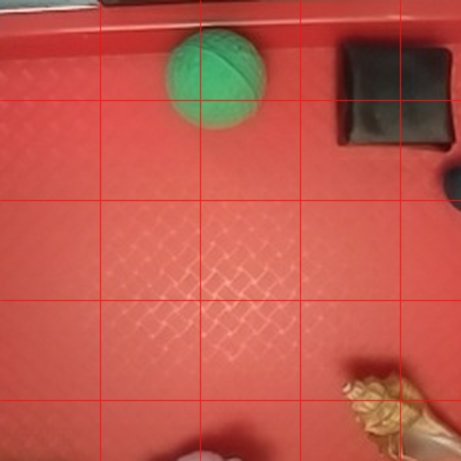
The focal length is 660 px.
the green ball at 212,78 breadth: 3.8 centimetres
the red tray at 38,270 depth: 29.2 centimetres
